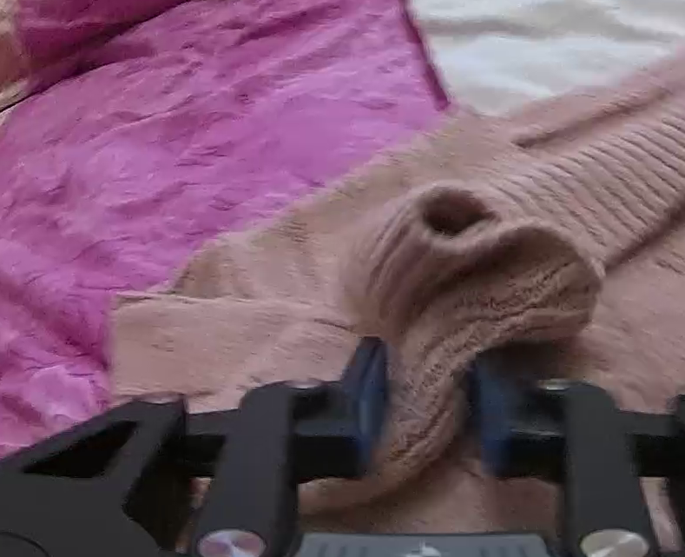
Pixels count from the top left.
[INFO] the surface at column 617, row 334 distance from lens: 16 centimeters
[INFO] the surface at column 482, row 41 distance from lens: 36 centimeters
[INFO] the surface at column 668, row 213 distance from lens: 17 centimeters
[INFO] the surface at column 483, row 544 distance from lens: 6 centimeters
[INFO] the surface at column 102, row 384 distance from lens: 25 centimeters
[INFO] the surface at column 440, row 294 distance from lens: 14 centimeters
